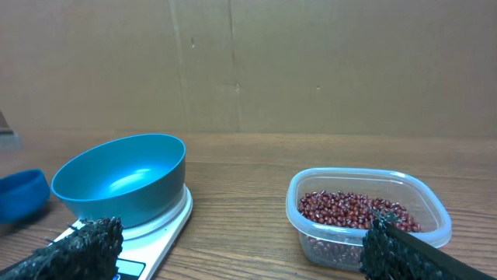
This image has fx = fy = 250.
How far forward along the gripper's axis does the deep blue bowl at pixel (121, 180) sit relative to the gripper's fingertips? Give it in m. 0.27 m.
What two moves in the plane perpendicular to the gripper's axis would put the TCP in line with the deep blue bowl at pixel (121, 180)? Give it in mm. Left by 202 mm, down by 156 mm.
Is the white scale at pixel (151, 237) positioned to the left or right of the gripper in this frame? Left.
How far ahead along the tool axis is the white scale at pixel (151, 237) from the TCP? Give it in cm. 16 cm.
